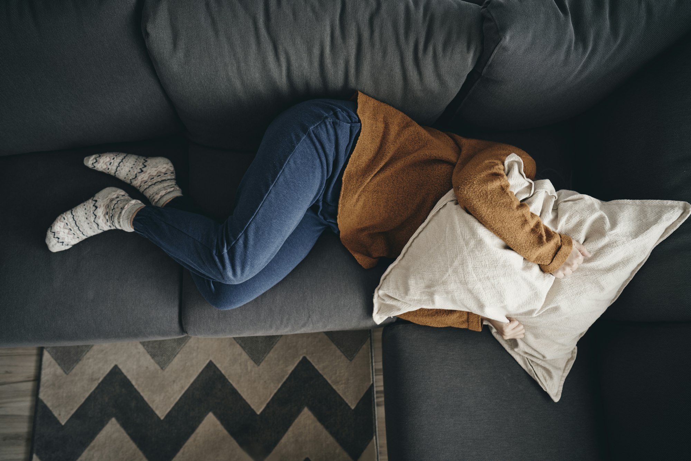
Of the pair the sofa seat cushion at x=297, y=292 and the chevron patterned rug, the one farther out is the chevron patterned rug.
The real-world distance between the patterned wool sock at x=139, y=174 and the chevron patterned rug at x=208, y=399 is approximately 73.2 centimetres.
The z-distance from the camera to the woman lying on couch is 105.4 centimetres.
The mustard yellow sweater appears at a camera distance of 105.0 centimetres.
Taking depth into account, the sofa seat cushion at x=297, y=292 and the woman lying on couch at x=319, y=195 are 27.0 centimetres apart.
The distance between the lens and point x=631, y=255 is 95.4 centimetres.
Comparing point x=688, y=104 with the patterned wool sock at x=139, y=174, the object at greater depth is the patterned wool sock at x=139, y=174.
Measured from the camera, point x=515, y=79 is 101.0 centimetres away.
